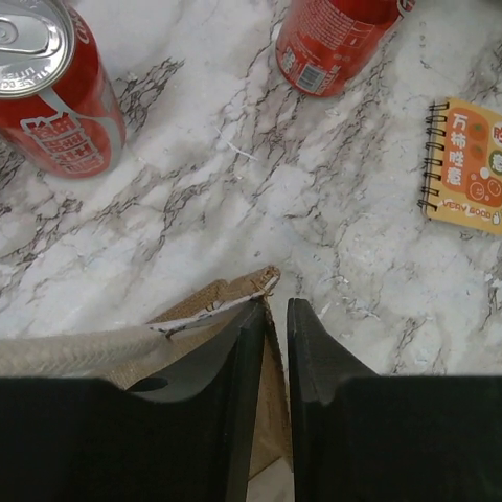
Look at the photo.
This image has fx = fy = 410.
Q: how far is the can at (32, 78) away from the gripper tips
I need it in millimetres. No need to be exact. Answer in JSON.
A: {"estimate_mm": 134}
